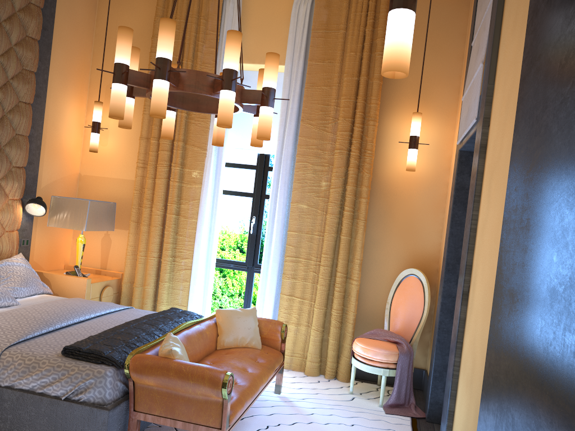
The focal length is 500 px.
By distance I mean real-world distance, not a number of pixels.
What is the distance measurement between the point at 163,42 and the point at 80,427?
2.14m

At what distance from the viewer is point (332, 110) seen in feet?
15.6

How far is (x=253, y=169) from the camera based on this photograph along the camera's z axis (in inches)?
211

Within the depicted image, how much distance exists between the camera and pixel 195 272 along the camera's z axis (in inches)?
198

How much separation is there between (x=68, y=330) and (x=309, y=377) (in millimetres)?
2254

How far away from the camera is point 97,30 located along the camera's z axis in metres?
5.47

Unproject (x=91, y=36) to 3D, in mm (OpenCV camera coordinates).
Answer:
(-2137, -2074, 5437)

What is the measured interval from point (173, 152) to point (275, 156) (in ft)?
3.42

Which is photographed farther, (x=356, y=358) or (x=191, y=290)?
(x=191, y=290)

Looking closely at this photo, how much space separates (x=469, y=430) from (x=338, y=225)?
2551mm

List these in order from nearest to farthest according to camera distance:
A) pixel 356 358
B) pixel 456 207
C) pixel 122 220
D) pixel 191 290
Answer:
1. pixel 456 207
2. pixel 356 358
3. pixel 191 290
4. pixel 122 220

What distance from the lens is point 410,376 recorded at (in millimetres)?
4205

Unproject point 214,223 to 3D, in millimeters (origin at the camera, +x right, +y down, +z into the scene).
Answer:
(-741, -24, 5071)

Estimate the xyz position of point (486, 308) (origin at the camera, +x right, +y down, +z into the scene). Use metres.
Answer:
(0.93, 0.39, 2.33)

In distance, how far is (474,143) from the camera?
3.57 meters

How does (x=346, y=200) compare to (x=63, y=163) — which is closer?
(x=346, y=200)

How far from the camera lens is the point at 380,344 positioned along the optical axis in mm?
4195

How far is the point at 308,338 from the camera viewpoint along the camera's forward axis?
4.82 metres

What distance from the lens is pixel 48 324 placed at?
3332mm

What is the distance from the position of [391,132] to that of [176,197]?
7.33 ft

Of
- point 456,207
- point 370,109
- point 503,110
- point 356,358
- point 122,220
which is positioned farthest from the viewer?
point 122,220

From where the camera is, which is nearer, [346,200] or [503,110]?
[503,110]

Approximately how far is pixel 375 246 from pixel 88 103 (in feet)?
11.4
